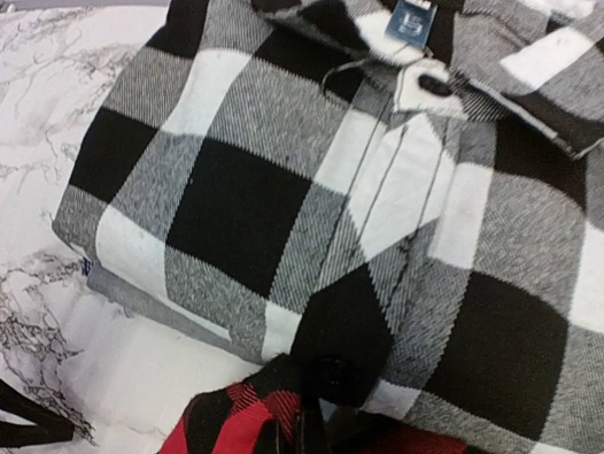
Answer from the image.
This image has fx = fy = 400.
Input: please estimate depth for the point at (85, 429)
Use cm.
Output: Estimated at 18.8 centimetres.
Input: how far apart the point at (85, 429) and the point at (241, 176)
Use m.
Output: It's about 0.188 metres.
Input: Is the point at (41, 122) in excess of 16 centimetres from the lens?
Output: Yes
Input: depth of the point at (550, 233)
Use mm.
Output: The camera is 100 millimetres from the point at (550, 233).
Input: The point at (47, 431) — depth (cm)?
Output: It's about 16.8 centimetres away.
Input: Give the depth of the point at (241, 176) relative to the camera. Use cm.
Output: That's 11.4 centimetres.
